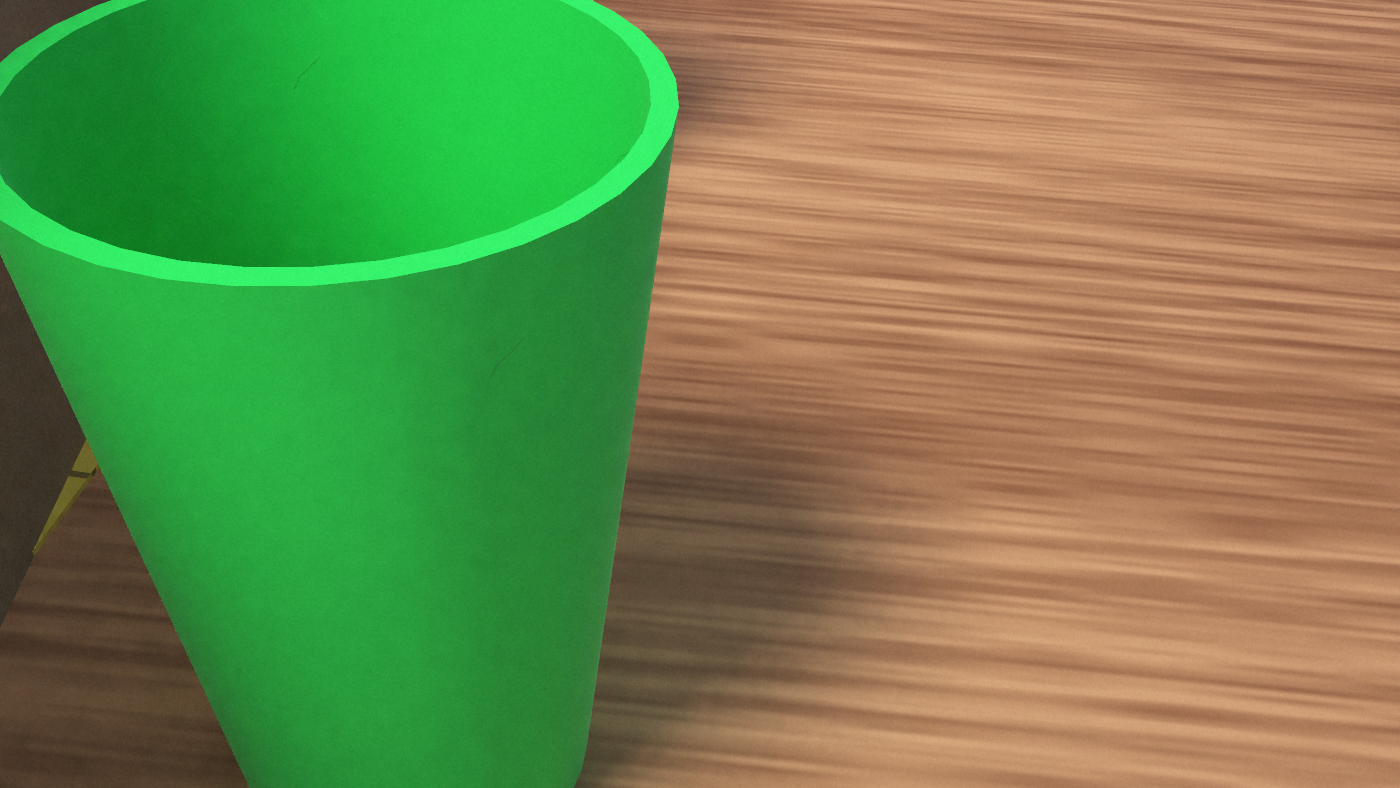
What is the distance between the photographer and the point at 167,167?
0.175 meters

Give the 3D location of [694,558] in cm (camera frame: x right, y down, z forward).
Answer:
(-0.1, 3.0, 25.2)

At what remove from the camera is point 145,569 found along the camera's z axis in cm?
24.5

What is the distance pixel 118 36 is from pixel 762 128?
23.5 cm

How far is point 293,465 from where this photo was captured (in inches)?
5.39

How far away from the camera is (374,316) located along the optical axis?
4.93 inches

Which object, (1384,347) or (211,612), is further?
(1384,347)

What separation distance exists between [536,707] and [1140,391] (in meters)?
0.167

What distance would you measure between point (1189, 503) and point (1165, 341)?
5.4 centimetres

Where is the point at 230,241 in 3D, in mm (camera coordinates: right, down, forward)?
(-63, -20, 187)

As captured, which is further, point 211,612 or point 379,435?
point 211,612

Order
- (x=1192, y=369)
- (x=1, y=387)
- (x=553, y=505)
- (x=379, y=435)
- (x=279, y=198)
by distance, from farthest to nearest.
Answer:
(x=1192, y=369) → (x=1, y=387) → (x=279, y=198) → (x=553, y=505) → (x=379, y=435)

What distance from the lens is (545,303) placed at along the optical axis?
0.443ft

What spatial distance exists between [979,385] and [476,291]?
0.608 ft

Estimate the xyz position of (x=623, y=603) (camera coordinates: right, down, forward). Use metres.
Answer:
(-0.013, 0.037, 0.243)

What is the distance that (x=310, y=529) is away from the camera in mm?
144

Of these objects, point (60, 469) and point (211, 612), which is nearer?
point (211, 612)

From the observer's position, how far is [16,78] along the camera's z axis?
0.150m

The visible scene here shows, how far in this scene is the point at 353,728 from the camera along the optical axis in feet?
0.558

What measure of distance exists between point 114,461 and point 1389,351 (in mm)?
271

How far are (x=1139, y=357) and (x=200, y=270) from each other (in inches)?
9.07

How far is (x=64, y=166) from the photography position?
159 mm

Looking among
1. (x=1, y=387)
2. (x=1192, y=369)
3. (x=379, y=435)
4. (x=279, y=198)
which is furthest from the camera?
(x=1192, y=369)
